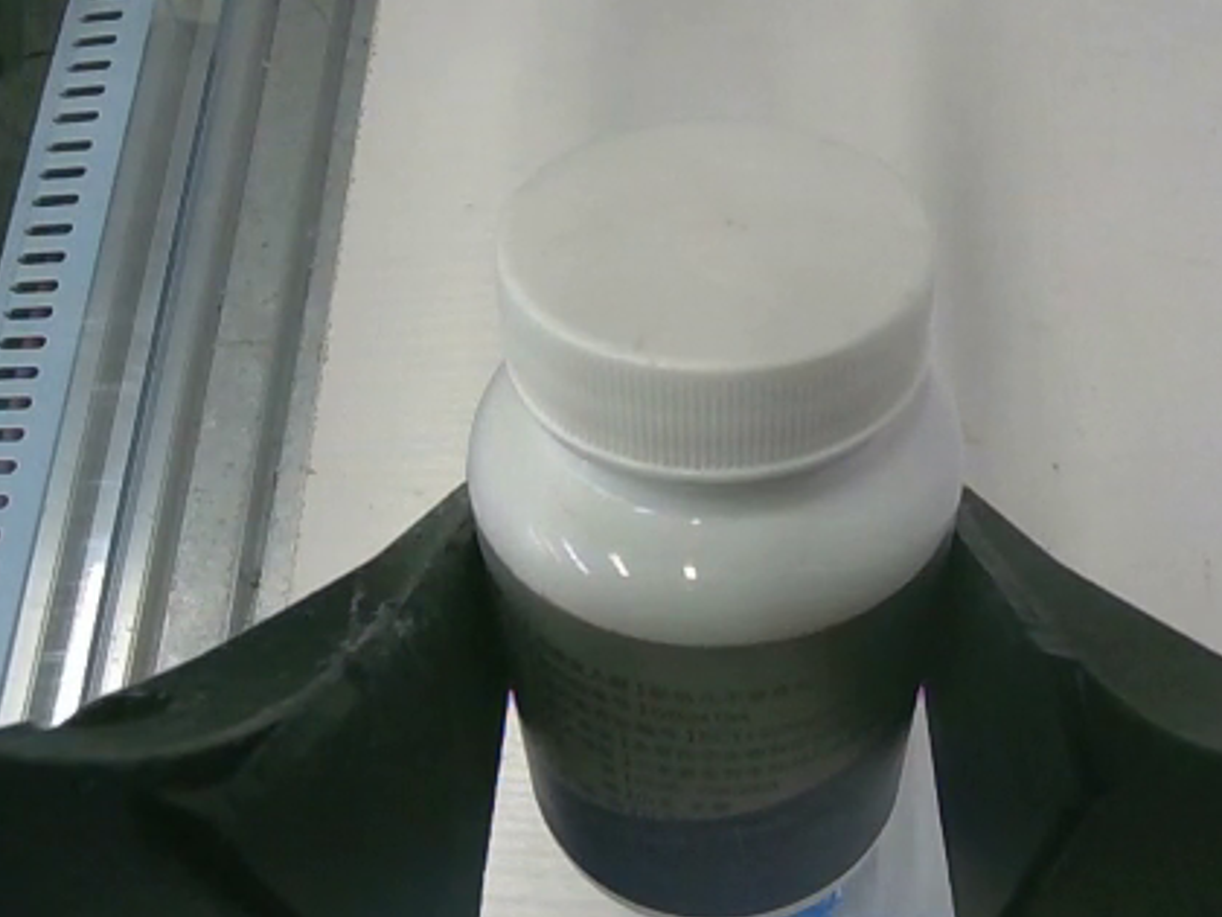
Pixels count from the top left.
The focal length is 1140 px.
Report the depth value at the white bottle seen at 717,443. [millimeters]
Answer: Close to 93 mm.
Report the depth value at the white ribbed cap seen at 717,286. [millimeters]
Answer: Close to 95 mm.
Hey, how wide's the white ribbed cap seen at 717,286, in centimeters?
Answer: That'd be about 4 cm.
